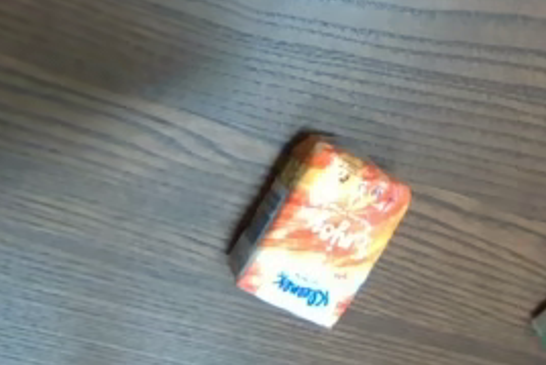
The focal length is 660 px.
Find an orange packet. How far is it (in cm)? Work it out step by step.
Pixel: (312, 241)
Opposite edges: (273, 305), (362, 159)
Span in pixels = √((362 − 273)² + (305 − 159)²) = 171 px
Actual span ≈ 7.6 cm
Distance from the camera = focal length × actual span ÷ span in pixels = 660 × 7.6 ÷ 171 = 29.3 cm
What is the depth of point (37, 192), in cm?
28.7
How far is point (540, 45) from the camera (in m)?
0.307
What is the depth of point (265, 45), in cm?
28.4
